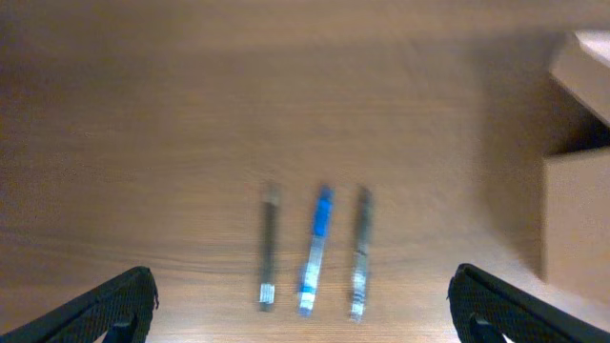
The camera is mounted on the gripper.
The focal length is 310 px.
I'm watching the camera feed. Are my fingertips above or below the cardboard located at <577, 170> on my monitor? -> below
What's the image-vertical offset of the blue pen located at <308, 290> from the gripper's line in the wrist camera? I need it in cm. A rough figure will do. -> down 19
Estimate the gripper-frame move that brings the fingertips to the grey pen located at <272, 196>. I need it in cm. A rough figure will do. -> left 4 / down 11 / forward 24
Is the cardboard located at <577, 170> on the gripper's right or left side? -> right
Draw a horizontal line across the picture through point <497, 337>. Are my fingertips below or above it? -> above
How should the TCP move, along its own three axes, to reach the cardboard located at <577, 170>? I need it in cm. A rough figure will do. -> right 26 / down 5 / forward 19
